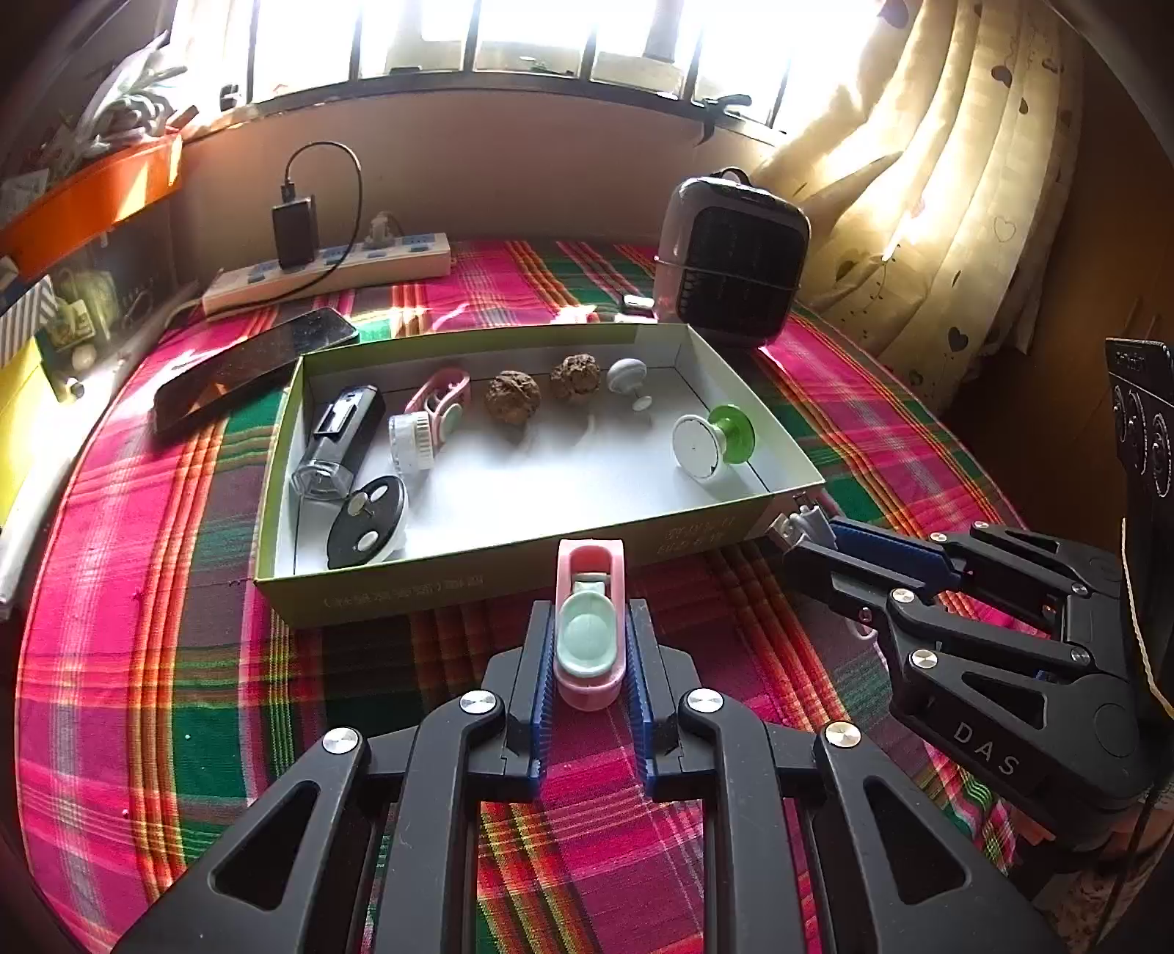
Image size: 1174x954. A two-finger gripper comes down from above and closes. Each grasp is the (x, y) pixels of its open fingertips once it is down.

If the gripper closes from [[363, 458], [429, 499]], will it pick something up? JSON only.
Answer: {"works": false, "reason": "slips"}

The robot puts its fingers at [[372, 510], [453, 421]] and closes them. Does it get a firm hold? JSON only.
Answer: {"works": true}

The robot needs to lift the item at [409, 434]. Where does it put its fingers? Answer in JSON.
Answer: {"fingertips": [[373, 467], [456, 457]]}

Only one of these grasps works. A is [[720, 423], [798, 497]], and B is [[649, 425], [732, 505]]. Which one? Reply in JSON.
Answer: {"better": "B", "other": "slips"}

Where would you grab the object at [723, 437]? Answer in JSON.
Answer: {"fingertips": [[690, 412], [717, 509]]}

